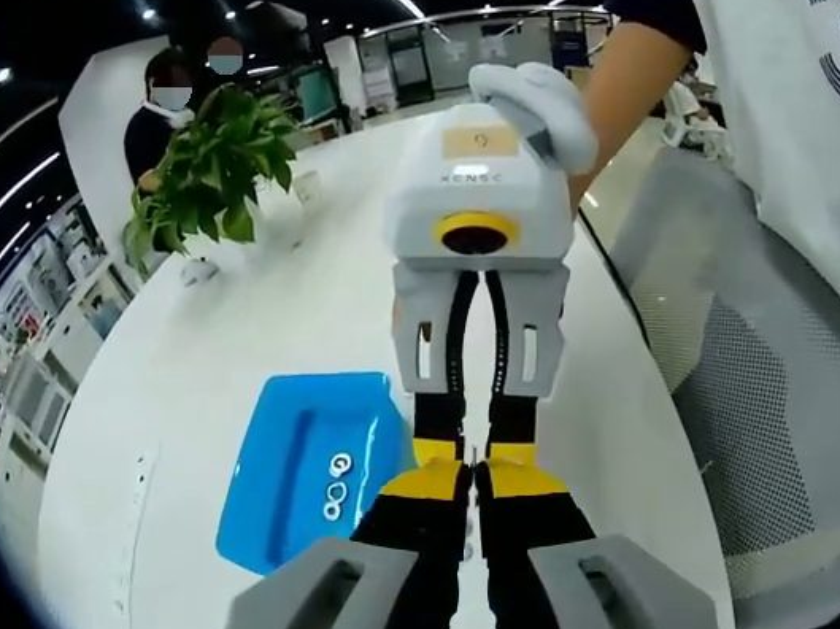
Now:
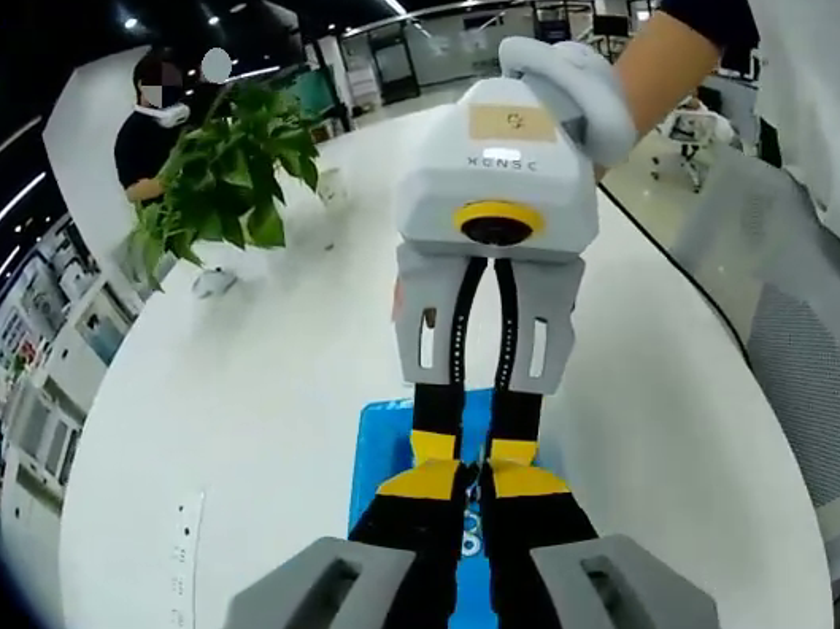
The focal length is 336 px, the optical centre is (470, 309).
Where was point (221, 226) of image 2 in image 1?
[198, 221]
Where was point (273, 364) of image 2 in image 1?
[230, 344]
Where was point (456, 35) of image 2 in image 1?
[474, 41]
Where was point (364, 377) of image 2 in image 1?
[293, 359]
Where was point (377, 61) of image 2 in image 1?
[393, 63]
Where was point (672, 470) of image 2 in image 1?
hidden
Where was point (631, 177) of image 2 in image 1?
[633, 189]
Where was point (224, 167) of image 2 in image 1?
[203, 169]
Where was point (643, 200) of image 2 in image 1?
hidden
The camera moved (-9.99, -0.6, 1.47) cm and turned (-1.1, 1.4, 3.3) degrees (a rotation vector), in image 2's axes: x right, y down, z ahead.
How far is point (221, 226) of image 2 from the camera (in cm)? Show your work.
In image 1: (198, 221)
Lens distortion: too large to triangulate
Depth by eye: about 35.8 cm
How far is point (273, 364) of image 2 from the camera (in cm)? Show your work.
In image 1: (230, 344)
Lens distortion: too large to triangulate
Depth by eye: about 36.3 cm
